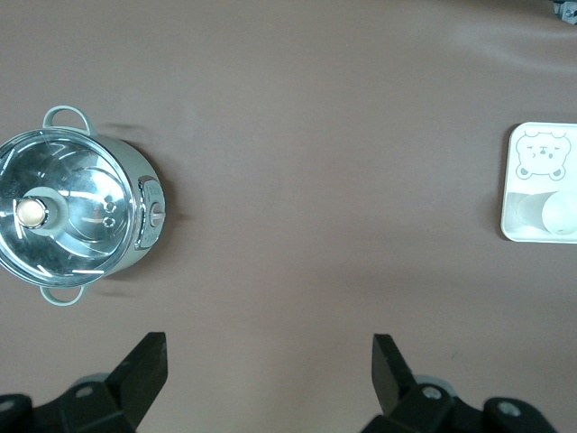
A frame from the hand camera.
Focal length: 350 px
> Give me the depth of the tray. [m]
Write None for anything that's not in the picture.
0.642 meters
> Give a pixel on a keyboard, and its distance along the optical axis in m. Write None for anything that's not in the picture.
None
